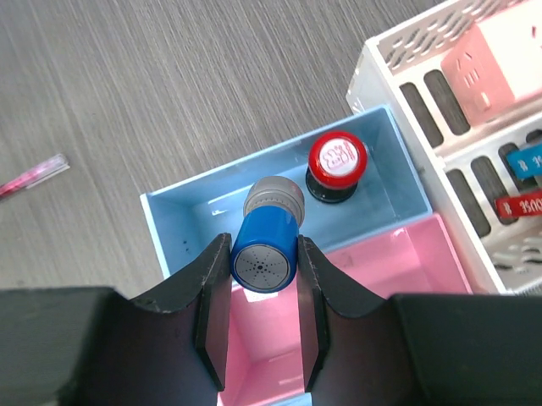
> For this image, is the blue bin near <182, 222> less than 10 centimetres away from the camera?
no
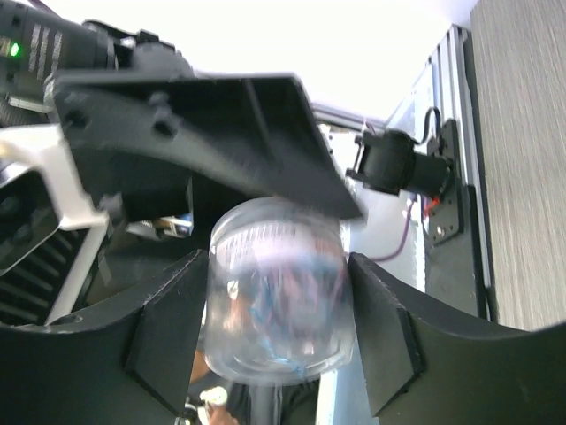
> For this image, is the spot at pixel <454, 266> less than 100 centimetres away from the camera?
yes
